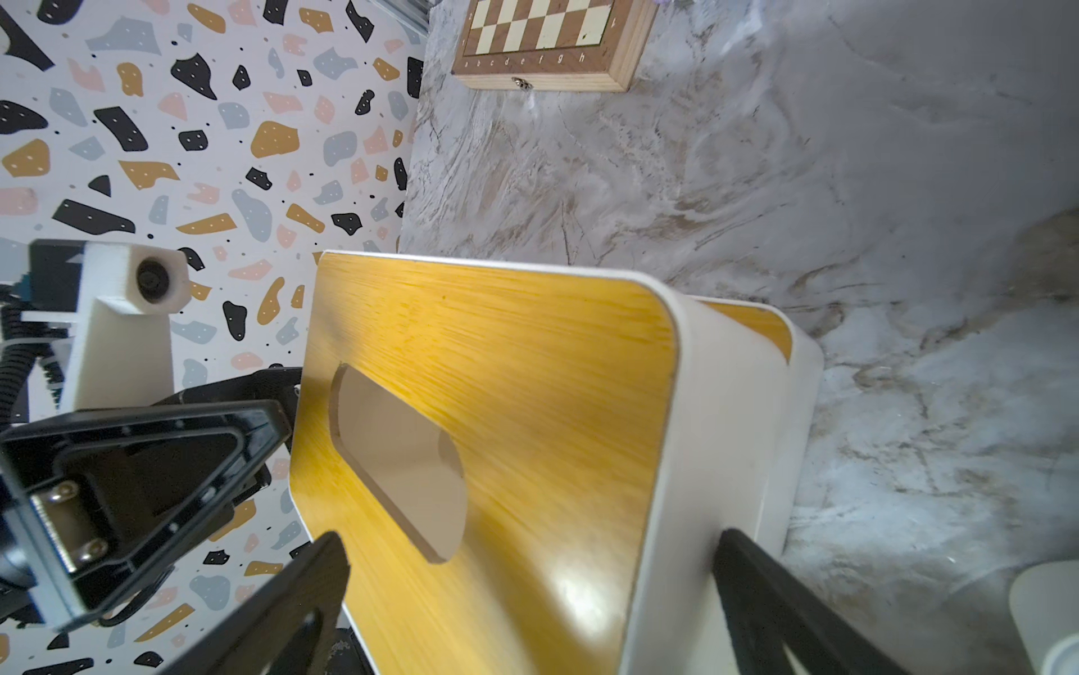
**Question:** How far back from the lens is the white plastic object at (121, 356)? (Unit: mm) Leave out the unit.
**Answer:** 171

